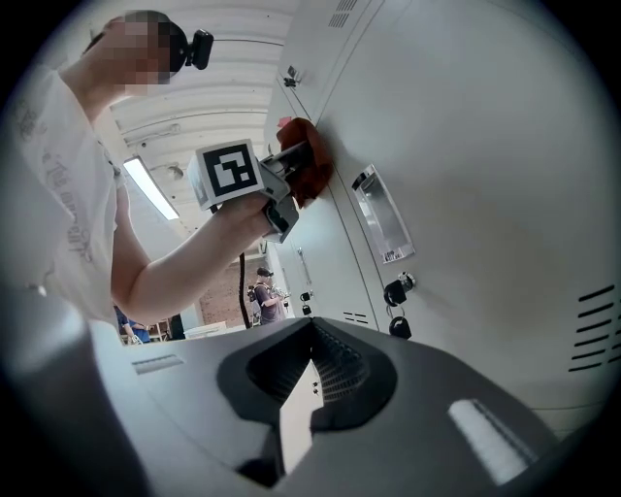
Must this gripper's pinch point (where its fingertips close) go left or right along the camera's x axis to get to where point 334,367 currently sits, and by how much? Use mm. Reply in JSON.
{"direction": "right", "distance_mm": 21}

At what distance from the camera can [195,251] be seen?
16.9 centimetres

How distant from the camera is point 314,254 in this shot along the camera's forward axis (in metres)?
0.323

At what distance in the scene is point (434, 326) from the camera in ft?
0.337

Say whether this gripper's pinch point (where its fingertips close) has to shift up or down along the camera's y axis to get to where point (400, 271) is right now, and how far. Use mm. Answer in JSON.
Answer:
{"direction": "up", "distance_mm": 28}

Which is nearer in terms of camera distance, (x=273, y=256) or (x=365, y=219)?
(x=365, y=219)

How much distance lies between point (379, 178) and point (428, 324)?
154mm

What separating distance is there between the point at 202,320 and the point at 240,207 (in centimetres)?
537.3

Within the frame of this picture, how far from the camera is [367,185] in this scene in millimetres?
154

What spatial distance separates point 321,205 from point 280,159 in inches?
4.04

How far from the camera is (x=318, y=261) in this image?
309mm

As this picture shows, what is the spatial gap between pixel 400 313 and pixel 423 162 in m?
0.149

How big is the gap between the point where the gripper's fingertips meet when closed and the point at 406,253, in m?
0.109

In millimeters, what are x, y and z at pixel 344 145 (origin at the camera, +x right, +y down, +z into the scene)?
(44, -135, 168)

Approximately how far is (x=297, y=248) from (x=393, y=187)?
332 mm

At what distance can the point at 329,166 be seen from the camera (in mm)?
203

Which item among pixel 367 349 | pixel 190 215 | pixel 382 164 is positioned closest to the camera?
pixel 367 349

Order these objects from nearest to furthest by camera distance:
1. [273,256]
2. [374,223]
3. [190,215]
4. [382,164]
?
[382,164] → [374,223] → [190,215] → [273,256]

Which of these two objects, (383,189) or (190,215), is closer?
(383,189)

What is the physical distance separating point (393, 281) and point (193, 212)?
3.435 metres

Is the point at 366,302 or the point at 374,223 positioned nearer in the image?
the point at 374,223

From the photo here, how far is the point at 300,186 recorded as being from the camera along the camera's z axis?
0.244 metres

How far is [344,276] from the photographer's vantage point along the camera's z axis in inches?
9.02

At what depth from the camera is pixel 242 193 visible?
15.7 centimetres

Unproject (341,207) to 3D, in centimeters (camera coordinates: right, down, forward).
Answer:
(4.2, -5.8, 20.5)

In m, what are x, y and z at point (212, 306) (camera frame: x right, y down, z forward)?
(-3.260, 1.953, 4.108)

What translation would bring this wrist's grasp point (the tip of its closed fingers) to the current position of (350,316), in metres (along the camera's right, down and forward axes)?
(0.074, 0.066, 0.125)
